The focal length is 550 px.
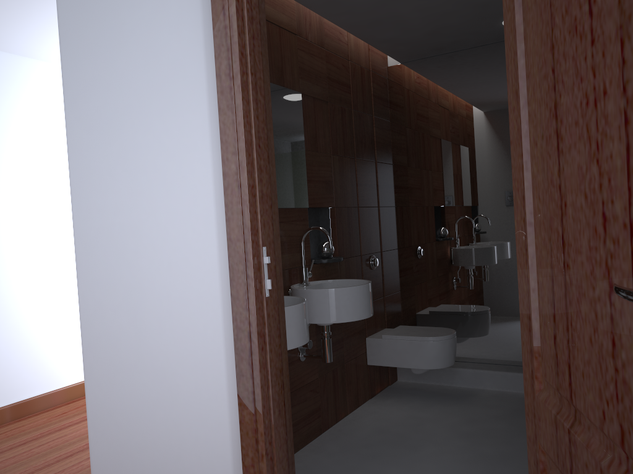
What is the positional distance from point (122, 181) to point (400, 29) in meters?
2.20

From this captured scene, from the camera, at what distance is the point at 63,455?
298cm

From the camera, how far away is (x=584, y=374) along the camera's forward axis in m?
0.80

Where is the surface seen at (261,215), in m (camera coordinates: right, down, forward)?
(-0.15, -0.06, 1.49)

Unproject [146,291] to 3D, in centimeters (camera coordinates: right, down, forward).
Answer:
(-54, 17, 175)

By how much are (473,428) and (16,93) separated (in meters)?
3.64

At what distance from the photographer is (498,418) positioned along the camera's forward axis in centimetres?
313

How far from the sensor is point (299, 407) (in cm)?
288

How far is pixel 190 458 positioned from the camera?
169cm

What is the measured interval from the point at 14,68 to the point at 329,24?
2193mm

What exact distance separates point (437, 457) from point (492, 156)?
80.0 inches

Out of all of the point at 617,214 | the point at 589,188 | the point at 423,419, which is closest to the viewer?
the point at 617,214

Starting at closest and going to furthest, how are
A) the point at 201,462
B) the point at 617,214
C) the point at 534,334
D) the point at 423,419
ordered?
the point at 617,214 → the point at 534,334 → the point at 201,462 → the point at 423,419

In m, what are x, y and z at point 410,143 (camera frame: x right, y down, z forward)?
(0.69, -0.69, 4.02)

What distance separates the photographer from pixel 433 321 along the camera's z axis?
400cm

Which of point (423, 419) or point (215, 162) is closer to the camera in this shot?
point (215, 162)

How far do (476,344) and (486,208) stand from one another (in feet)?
3.13

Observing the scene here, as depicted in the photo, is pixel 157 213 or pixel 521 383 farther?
pixel 521 383

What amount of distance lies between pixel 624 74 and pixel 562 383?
510mm

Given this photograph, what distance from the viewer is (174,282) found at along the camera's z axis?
168cm

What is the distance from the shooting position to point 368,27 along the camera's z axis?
10.7 feet

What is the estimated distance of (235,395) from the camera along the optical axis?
62.3 inches

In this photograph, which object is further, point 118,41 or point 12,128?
point 12,128
